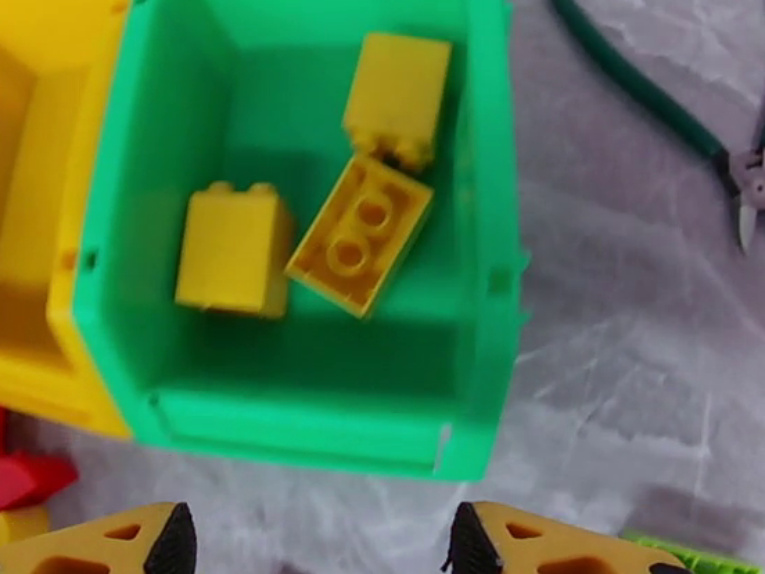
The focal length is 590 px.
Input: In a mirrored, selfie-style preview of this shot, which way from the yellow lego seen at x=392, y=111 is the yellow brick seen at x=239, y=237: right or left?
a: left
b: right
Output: b: right
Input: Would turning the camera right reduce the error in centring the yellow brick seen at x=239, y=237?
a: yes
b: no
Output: b: no
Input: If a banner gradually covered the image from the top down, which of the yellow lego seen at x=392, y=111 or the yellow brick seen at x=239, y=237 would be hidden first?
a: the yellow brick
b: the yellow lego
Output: b: the yellow lego
